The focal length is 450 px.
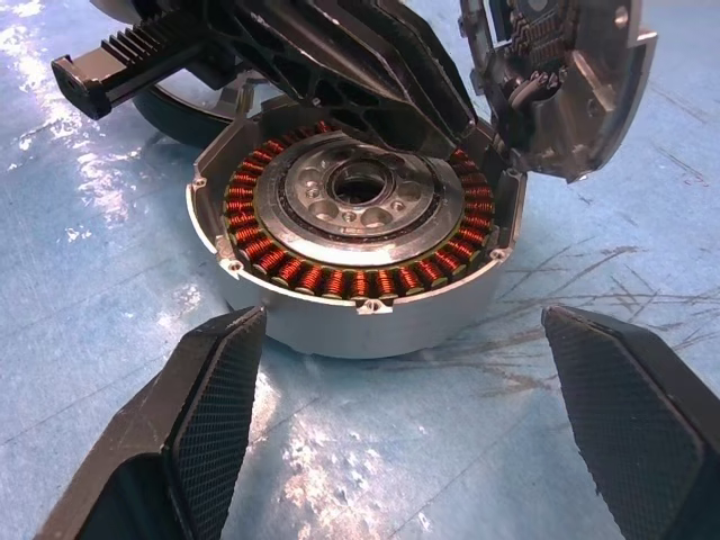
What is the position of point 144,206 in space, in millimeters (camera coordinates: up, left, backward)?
(24, 80, -164)

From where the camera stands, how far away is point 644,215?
16.5 centimetres

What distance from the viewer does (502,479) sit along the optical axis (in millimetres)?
107

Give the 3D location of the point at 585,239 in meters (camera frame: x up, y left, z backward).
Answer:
(0.011, -0.081, -0.156)

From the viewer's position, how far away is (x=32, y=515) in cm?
10.1

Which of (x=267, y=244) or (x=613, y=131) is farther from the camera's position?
(x=267, y=244)

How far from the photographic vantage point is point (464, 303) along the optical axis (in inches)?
4.33

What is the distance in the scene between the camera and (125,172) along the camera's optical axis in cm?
17.5

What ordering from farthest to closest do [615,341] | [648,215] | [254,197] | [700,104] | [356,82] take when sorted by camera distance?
[700,104]
[648,215]
[254,197]
[356,82]
[615,341]

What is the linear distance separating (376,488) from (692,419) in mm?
69

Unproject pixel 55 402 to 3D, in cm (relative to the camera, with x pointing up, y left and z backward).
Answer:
(-3.5, 8.1, -11.7)

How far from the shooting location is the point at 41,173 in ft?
0.57

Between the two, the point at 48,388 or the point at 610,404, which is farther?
the point at 48,388

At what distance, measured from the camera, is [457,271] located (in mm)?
112

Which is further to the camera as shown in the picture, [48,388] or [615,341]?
[48,388]

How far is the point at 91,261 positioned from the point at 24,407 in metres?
0.05

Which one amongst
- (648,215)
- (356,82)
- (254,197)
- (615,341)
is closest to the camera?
(615,341)

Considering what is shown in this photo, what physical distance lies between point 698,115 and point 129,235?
0.26 m

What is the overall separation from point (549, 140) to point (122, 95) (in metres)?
0.11

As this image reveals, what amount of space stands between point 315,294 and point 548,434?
7.0 cm

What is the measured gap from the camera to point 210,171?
129 mm

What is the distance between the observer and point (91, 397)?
0.387 feet

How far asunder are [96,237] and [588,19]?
0.16 meters
